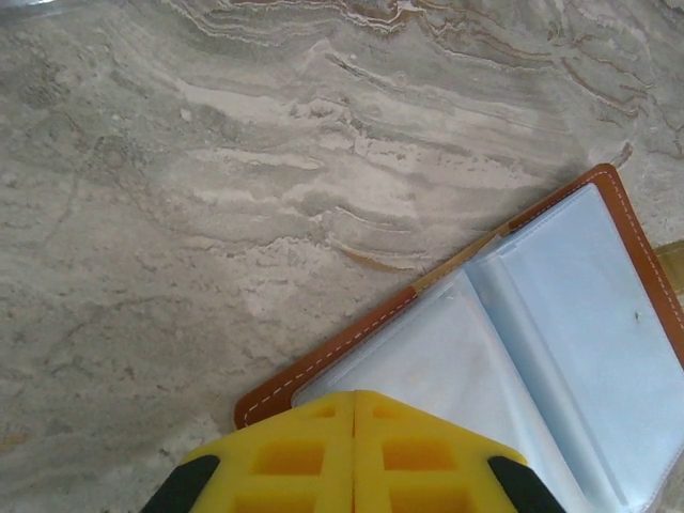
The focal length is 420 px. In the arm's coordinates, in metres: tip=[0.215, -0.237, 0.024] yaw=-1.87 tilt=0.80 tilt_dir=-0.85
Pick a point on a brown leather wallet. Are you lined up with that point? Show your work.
Brown leather wallet: pixel (269, 400)
Spot straight below the gripper: (329, 407)
Error right in the image ~ -0.015 m
Error up in the image ~ 0.003 m
Image right, in the arm's axes = (cos(yaw), sin(yaw)) = (cos(-1.87), sin(-1.87)) = (-0.295, -0.956)
Image up, in the arm's axes = (-sin(yaw), cos(yaw)) = (0.956, -0.295)
Move = error right * image right + error up * image up = -0.015 * (-0.295, -0.956) + 0.003 * (0.956, -0.295) = (0.007, 0.013) m
Target = tip + move = (0.215, -0.237) + (0.007, 0.013) = (0.222, -0.224) m
Distance to move = sqrt(0.007**2 + 0.013**2) = 0.015 m
Lined up (within 0.02 m)? 0.015 < 0.02, so yes
